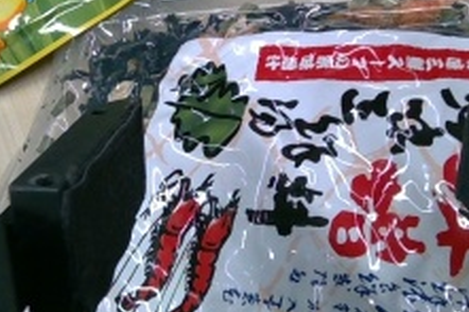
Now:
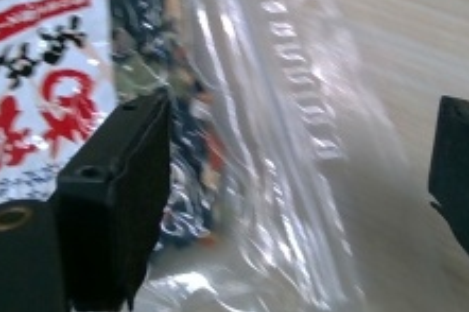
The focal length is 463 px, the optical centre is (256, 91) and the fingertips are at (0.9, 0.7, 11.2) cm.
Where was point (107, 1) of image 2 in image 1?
out of view
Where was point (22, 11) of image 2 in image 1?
[407, 55]
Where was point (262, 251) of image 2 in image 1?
out of view
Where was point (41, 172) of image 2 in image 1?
[430, 289]
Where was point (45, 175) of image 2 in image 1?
[436, 295]
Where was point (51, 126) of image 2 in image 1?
[453, 228]
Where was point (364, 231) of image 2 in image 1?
out of view
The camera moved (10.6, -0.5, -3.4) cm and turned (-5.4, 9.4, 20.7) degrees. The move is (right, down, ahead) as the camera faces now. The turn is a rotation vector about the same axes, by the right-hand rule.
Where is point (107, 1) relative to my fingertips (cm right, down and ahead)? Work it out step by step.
Same point in image 1: out of view, so can't triangulate
Depth ≈ 17.2 cm
Right of the camera = (x − centre x) × depth / focal length = (107 − 256) × 17.2 / 463 = -5.5 cm
Down from the camera = (y − centre y) × depth / focal length = (1 − 91) × 17.2 / 463 = -3.3 cm
From the fingertips = (right, down, depth) − fingertips = (-5.5, -3.3, 17.2) − (0.9, 0.7, 11.2) = (-6.4, -4.0, 6.0) cm
Would closing now pinch that exact spot? no
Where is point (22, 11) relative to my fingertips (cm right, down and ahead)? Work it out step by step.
Same point in image 1: (407, 55)
Lens distortion: small
Corrected for the turn = (407, 55) rotated by (5.4, -9.4, -20.7) degrees = (300, -23)
Shift in x = 300 − 22 = 278 px
Pixels from centre = 300 − 256 = 44 px
Depth = (focal length × move right − pixels from centre × move ahead) / shift = (463 × 10.6 − 44 × (-3.4)) / 278 = (4907.8 − (-149.6)) / 278 = 5057.4 / 278 = 18.2 cm
Right of the camera = (x − centre x) × depth / focal length = (22 − 256) × 18.2 / 463 = -9.2 cm
Down from the camera = (y − centre y) × depth / focal length = (11 − 91) × 18.2 / 463 = -3.1 cm
From the fingertips = (right, down, depth) − fingertips = (-9.2, -3.1, 18.2) − (0.9, 0.7, 11.2) = (-10.1, -3.8, 7.0) cm
Would closing now pinch that exact spot? no
